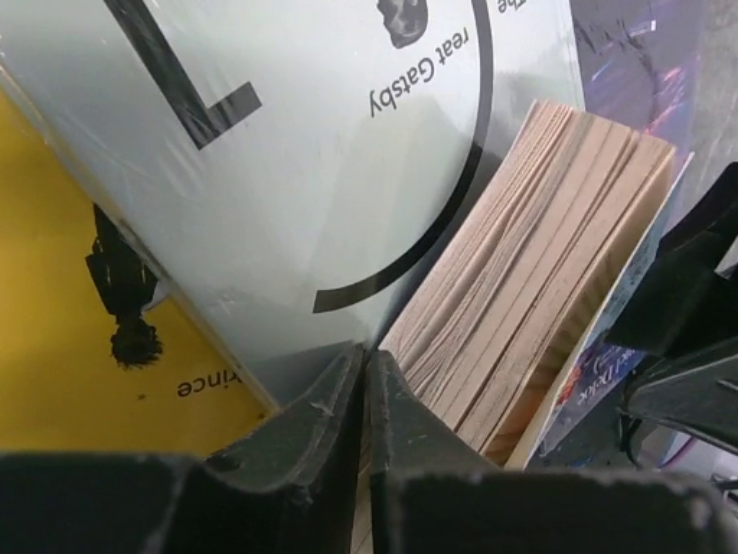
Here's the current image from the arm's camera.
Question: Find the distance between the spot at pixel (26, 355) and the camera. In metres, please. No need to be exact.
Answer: 0.12

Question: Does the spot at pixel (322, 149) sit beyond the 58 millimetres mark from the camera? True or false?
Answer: True.

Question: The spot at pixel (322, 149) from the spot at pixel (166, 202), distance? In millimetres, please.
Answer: 38

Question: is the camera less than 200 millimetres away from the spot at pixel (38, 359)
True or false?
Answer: True.

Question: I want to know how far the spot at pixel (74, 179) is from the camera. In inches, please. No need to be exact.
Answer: 5

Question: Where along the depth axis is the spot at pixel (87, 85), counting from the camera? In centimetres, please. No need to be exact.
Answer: 10

